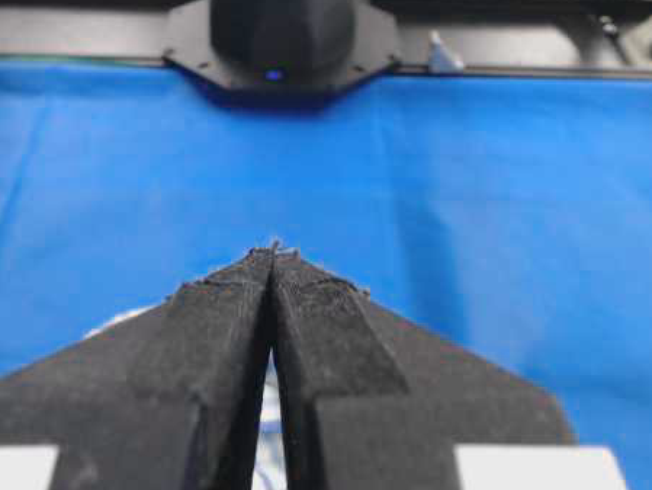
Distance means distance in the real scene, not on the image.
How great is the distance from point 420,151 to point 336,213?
0.404ft

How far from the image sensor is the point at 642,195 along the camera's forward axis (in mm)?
744

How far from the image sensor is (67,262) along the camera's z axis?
62.4 centimetres

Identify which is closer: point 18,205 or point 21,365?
point 21,365

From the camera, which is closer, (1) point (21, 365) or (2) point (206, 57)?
(1) point (21, 365)

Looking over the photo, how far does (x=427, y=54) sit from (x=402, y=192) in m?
0.255

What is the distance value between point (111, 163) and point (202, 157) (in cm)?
7.4

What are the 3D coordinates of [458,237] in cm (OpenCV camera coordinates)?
(9.5, -0.5, 67.8)

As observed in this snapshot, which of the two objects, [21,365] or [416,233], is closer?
[21,365]

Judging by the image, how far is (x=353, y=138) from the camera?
79.3 centimetres

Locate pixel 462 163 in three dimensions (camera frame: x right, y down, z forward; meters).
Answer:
(0.112, -0.067, 0.768)

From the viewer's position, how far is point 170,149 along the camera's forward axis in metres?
0.761

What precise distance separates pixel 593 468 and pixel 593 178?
70.3 centimetres

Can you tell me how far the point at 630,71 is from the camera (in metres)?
0.912

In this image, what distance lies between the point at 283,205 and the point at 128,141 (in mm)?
160

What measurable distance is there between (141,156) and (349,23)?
23.9 cm

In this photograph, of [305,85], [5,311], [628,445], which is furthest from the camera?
[305,85]

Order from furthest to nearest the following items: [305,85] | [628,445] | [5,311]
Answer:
1. [305,85]
2. [5,311]
3. [628,445]

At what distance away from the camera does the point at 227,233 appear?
665 millimetres

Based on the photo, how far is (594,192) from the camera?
74.4 cm

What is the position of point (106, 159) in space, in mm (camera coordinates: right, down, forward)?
(-178, -70, 743)

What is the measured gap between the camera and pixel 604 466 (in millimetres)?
90

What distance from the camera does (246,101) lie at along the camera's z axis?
84.0cm
